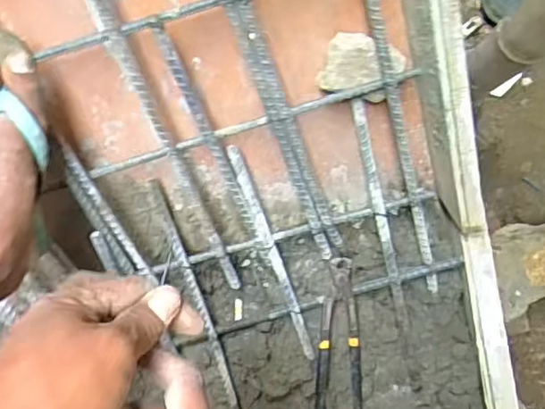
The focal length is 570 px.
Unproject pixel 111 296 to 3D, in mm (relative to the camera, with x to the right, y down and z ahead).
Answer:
(-88, 51, 310)

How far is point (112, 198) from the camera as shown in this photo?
725 millimetres

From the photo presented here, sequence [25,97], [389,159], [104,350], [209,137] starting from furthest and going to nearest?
[389,159] > [209,137] > [25,97] > [104,350]

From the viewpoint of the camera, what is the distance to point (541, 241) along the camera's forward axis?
827 mm

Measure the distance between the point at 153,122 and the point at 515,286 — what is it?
0.530 meters

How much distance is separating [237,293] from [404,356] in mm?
241

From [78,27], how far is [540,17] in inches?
18.78

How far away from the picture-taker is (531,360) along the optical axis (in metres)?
1.005

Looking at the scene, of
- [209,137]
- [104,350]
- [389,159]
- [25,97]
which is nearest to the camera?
[104,350]

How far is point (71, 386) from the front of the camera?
244 millimetres

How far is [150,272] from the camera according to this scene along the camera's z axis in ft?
2.389

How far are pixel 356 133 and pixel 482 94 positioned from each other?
217mm

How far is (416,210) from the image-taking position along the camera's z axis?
71.9cm

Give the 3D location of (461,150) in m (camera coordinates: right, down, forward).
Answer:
(0.214, -0.061, 0.642)

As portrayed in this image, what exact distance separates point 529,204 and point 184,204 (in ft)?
2.047

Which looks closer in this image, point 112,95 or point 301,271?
point 112,95

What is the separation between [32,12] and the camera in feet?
1.958

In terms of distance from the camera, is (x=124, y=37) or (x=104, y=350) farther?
(x=124, y=37)

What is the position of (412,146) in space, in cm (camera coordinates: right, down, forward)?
(17.9, -7.5, 72.6)

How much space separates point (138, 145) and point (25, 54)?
0.565ft

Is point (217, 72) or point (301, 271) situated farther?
point (301, 271)

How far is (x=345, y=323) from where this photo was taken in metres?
0.753

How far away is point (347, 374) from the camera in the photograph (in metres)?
0.755
